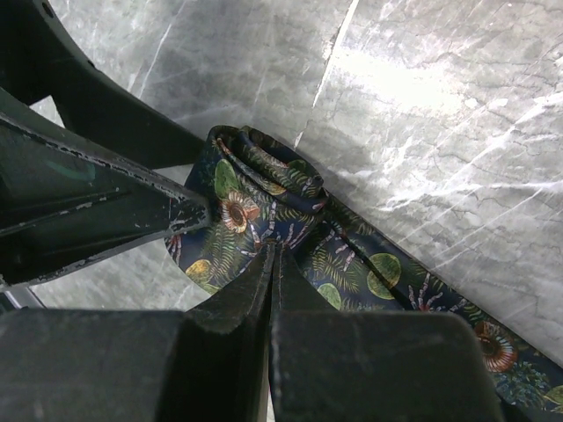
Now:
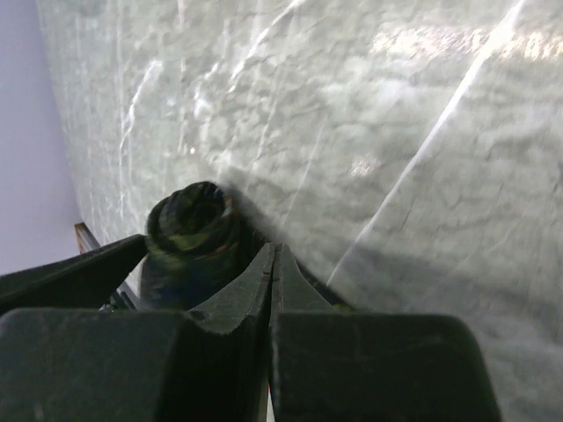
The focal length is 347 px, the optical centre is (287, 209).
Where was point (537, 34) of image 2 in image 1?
out of view
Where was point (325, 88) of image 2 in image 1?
[542, 280]
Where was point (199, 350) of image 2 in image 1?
on the gripper
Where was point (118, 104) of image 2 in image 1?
hidden
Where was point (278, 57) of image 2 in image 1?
[483, 219]
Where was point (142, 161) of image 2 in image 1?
hidden
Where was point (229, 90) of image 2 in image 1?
[379, 208]
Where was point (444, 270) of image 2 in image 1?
out of view
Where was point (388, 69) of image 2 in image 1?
out of view
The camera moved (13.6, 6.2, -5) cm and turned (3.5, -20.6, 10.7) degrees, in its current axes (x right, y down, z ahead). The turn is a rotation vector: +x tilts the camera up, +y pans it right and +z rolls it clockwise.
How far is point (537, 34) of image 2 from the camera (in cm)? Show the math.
Same point in image 1: out of view, so can't triangulate
Depth by eye ~ 8.8 cm
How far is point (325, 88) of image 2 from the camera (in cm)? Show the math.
Same point in image 1: (542, 280)
Lens distortion: small
Corrected for the turn = (542, 280) rotated by (-3.5, 20.6, -10.7) degrees = (845, 254)
Disparity in x = 845 - 325 = 520 px
Pixels from centre = 845 - 287 = 558 px
Depth = (focal length * move right - pixels from centre * move ahead) / disparity = (347 * 13.6 - 558 * (-5)) / 520 = (4719.2 - (-2790)) / 520 = 7509.2 / 520 = 14.4 cm
